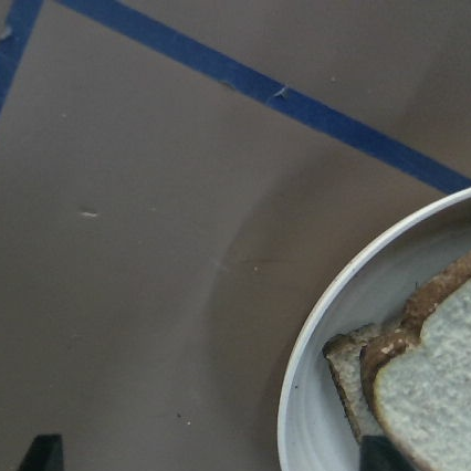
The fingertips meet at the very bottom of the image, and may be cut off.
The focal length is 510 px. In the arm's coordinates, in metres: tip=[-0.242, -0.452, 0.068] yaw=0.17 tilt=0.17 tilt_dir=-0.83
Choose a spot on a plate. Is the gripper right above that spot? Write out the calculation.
Plate: at (317, 448)
Where the gripper would land: (180, 352)
Offset right in the picture ~ 0.063 m
Offset up in the picture ~ -0.047 m
Picture right, in the arm's axes = (cos(yaw), sin(yaw)) = (cos(0.17), sin(0.17)) = (0.986, 0.169)
Picture up, in the arm's axes = (-sin(yaw), cos(yaw)) = (-0.169, 0.986)
Move = offset right * picture right + offset up * picture up = 0.063 * (0.986, 0.169) + (-0.047) * (-0.169, 0.986) = (0.070, -0.036) m
New position = tip + move = (-0.242, -0.452) + (0.070, -0.036) = (-0.172, -0.488) m
Length of the move = sqrt(0.070**2 + (-0.036)**2) = 0.079 m
Lined up (within 0.02 m)? 0.079 >= 0.02, so no
